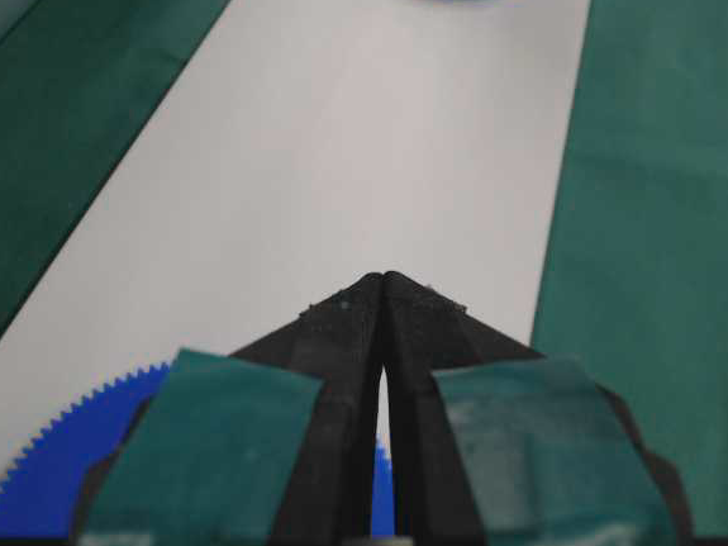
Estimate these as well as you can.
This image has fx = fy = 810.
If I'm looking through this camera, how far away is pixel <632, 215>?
I'd say 38.5 centimetres.
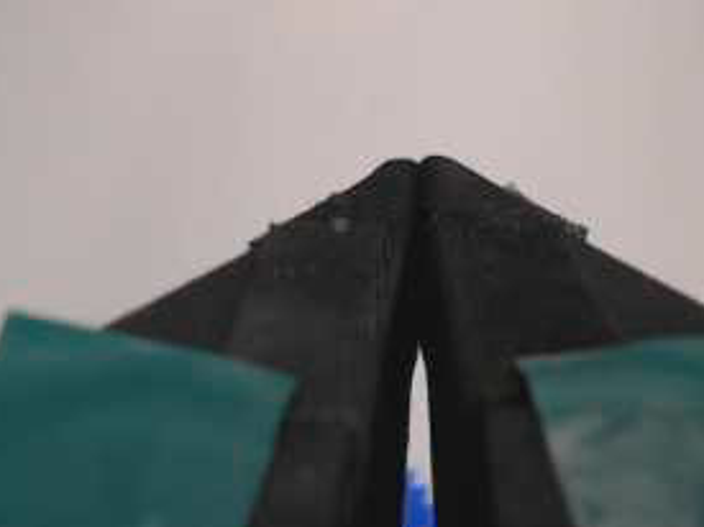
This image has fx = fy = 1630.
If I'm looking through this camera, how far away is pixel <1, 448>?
I'd say 8.0 centimetres.
